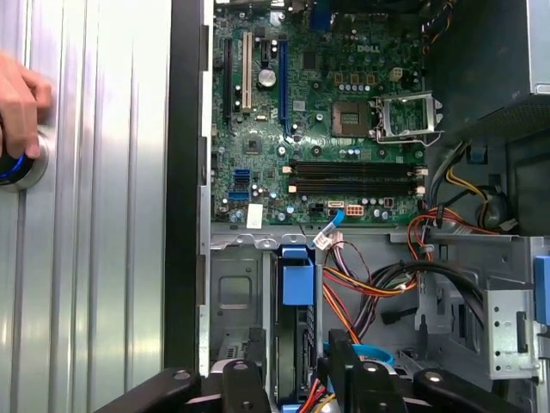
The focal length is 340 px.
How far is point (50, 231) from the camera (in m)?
0.381
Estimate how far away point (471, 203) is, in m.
0.407
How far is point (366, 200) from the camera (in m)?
0.378
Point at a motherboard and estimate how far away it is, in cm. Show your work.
Position in the image: (302, 77)
Opposite edges: (317, 224), (321, 17)
Span in the image = √((321 - 317)² + (224 - 17)²) = 207 px
Physical span ≈ 23.8 cm
Distance = focal length × physical span / span in the image = 340 × 23.8 / 207 = 39.1 cm
